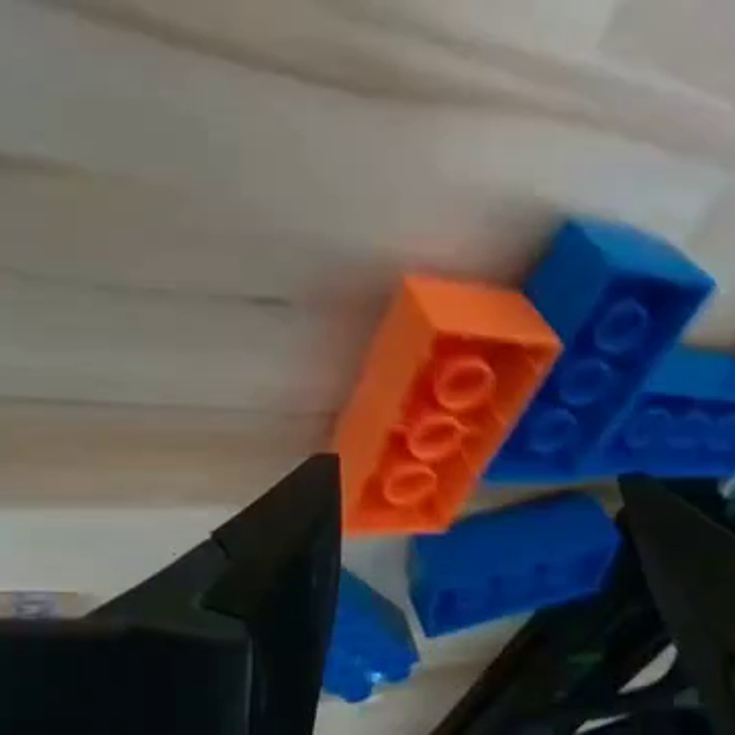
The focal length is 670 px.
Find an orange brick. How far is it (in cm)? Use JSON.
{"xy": [464, 350], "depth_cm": 13.6}
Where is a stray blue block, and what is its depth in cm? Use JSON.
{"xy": [368, 652], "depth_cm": 21.1}
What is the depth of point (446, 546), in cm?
21.0
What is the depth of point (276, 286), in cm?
13.6
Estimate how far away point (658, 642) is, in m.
0.263
